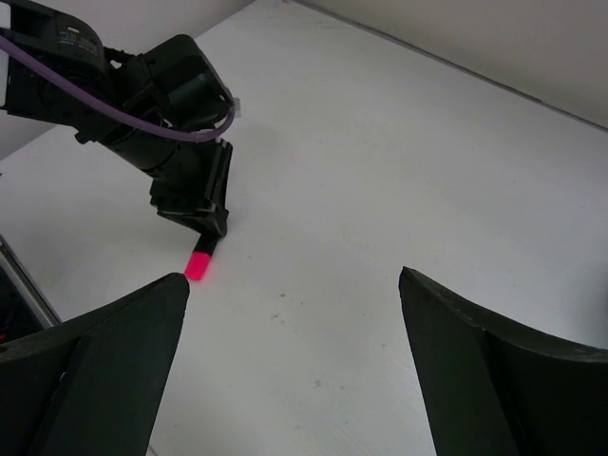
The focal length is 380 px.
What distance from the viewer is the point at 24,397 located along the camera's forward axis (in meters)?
0.064

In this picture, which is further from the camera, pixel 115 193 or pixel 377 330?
pixel 115 193

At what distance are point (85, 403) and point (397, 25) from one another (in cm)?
78.0

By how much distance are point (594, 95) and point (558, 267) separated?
29.1 centimetres

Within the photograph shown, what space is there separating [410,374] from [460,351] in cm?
33.4

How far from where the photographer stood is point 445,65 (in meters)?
0.649

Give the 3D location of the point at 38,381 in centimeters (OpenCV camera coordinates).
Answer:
(-4.8, 2.7, 6.7)

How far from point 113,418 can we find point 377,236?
418mm

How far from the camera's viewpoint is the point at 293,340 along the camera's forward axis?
0.423 m

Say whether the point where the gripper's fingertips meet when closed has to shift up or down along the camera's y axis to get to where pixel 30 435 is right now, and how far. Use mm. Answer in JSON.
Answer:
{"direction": "down", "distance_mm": 18}

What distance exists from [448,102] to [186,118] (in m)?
0.445

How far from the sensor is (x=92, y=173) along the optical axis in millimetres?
587

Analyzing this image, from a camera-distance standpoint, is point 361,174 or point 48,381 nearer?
point 48,381

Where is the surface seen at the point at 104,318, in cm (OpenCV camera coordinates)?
(-5.1, 2.2, 9.5)

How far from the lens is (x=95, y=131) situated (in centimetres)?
29.8

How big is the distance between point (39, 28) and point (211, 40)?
0.552 m

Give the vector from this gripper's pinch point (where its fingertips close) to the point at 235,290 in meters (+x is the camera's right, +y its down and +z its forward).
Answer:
(-0.082, 0.054, 0.313)

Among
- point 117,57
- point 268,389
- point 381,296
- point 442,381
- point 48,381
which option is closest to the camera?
point 48,381

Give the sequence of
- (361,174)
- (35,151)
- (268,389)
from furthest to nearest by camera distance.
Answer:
(35,151), (361,174), (268,389)

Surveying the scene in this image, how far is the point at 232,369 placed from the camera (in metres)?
0.413

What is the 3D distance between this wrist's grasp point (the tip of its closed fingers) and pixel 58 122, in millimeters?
246

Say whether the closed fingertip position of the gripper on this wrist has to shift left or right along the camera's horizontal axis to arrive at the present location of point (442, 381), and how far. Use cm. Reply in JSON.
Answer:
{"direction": "right", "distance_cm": 4.3}

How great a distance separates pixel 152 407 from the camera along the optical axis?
11.5cm

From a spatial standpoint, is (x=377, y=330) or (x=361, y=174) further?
(x=361, y=174)

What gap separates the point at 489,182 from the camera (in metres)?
0.512

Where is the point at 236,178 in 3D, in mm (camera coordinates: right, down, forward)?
(-103, -78, 555)

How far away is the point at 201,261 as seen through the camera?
0.469 m
